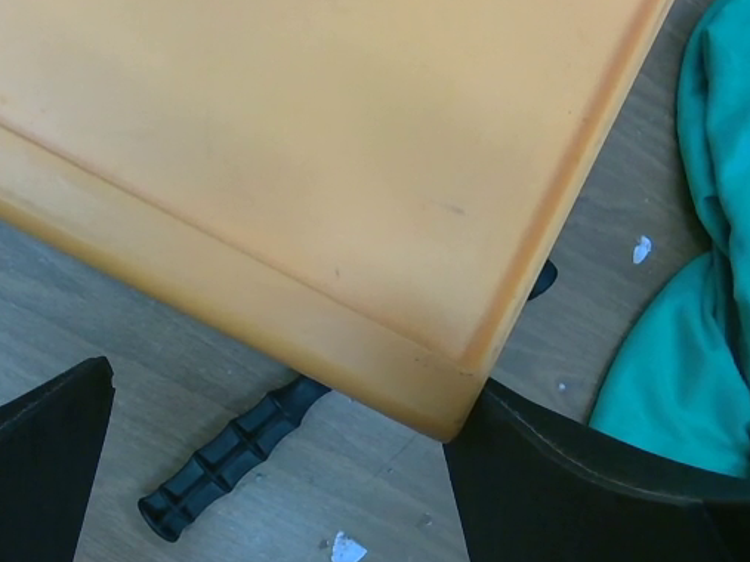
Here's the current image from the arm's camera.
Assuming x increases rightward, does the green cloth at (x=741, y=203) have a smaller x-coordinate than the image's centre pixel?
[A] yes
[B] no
B
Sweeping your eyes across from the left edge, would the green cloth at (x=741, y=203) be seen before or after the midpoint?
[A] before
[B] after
B
